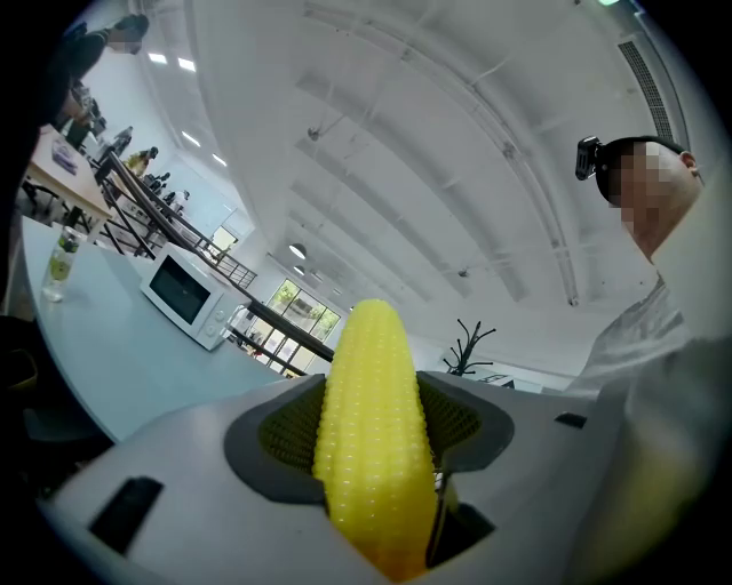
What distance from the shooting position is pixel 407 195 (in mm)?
2800

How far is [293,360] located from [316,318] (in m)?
2.44

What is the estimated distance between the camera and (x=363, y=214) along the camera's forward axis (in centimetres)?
377.3

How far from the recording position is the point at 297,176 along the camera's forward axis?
3.65 meters

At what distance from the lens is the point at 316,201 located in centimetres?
416.1

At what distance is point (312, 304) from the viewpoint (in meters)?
8.46

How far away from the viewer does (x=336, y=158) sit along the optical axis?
2800 millimetres

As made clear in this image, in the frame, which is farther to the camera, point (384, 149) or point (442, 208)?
point (442, 208)

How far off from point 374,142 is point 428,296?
420.0cm

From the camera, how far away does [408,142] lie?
1901 mm

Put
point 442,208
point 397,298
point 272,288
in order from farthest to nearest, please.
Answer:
point 272,288, point 397,298, point 442,208

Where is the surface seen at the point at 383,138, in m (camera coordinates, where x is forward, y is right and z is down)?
(1.906, 0.241, -2.109)

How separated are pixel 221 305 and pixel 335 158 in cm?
345.7

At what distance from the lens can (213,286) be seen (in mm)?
565

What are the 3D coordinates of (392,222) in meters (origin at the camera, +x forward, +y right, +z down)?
(3.435, 0.556, -1.465)

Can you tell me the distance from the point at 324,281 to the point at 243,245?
3553mm

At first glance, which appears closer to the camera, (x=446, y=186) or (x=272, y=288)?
(x=446, y=186)

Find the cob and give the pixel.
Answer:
[372,434]
